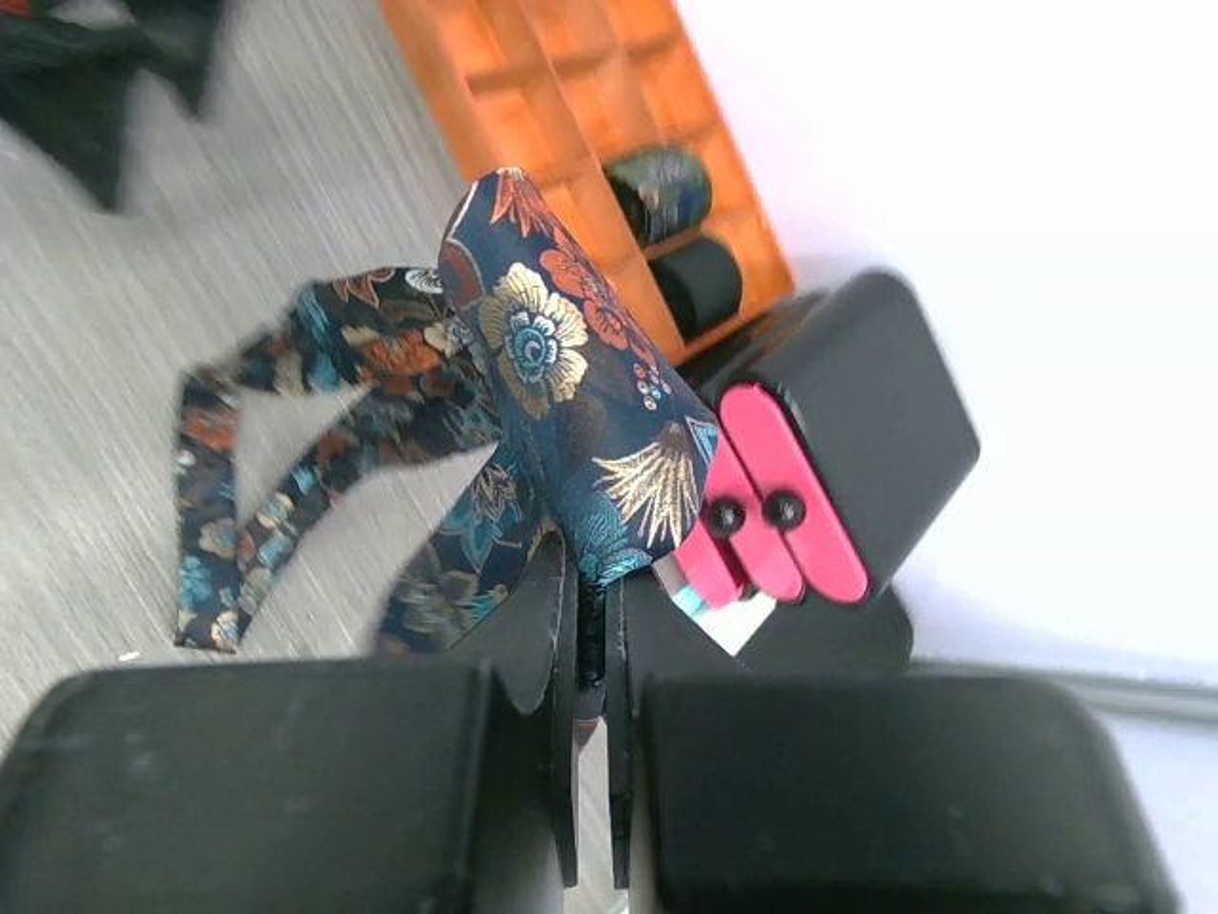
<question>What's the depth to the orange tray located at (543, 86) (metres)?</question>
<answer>I'd say 0.595 m.</answer>
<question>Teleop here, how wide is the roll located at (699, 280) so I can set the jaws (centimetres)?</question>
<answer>6.9 cm</answer>
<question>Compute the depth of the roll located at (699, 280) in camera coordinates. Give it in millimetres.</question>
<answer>Estimated at 616 mm.</answer>
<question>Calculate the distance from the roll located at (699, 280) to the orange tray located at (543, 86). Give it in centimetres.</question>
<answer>Roughly 19.9 cm in a straight line.</answer>
